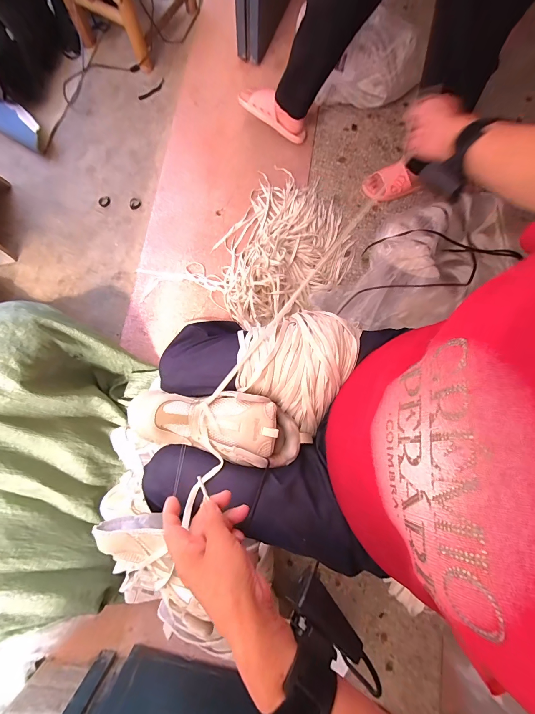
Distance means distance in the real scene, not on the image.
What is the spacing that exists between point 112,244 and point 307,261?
0.634 m

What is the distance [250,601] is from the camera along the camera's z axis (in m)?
0.232

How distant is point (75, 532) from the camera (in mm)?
686

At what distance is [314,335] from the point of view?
1.360 ft

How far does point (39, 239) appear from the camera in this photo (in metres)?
0.937

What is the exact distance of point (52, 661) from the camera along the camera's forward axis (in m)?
0.699

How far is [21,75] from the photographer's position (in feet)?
3.315

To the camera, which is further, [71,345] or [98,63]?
[98,63]

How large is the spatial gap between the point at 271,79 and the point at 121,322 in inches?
41.34

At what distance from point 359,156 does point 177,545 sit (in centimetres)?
123.8

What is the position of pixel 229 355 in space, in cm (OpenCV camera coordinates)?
(-5.6, -0.2, 43.0)

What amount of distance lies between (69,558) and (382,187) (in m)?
1.355

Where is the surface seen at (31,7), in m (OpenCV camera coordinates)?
(-0.771, -1.139, 0.954)

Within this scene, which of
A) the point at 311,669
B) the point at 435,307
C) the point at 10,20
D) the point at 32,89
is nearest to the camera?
the point at 311,669

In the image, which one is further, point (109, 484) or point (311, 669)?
point (109, 484)

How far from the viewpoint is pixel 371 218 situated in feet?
3.239

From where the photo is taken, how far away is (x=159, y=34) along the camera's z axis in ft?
3.320

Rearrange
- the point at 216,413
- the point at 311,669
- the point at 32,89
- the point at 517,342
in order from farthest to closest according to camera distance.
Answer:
the point at 32,89
the point at 216,413
the point at 311,669
the point at 517,342

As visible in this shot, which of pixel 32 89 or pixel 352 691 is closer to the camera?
pixel 352 691

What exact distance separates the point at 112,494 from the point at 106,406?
21.8 centimetres

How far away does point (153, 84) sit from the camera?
3.487ft

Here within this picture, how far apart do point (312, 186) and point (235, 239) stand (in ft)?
1.055

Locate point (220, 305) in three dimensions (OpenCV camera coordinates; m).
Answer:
(-0.143, -0.158, 0.899)
